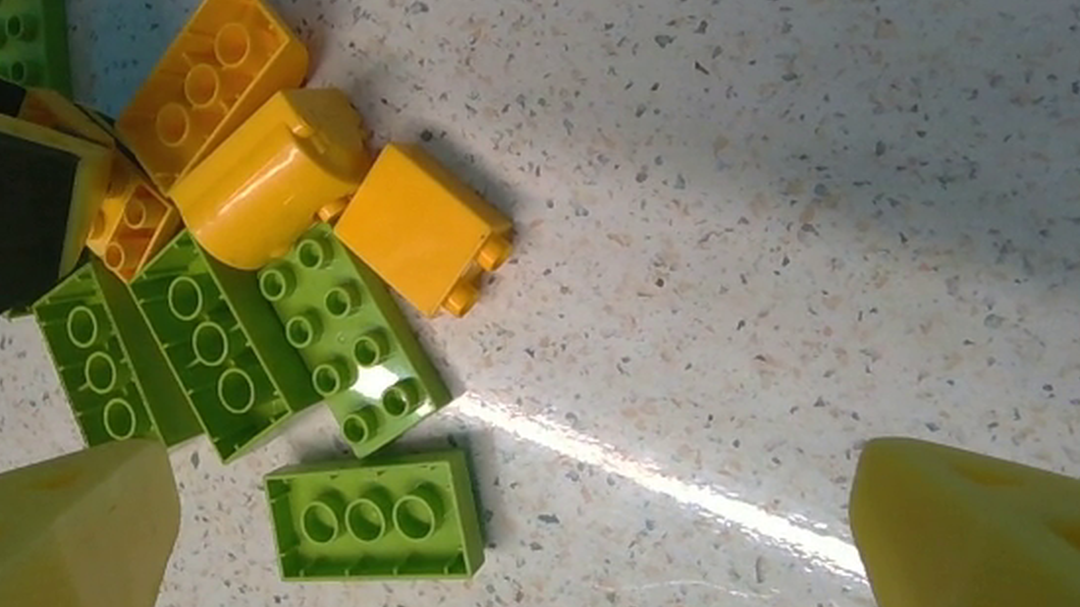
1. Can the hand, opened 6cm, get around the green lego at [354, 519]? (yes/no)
Yes
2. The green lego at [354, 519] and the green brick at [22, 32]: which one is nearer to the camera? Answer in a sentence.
Measured from the camera, the closer of the green lego at [354, 519] and the green brick at [22, 32] is the green lego.
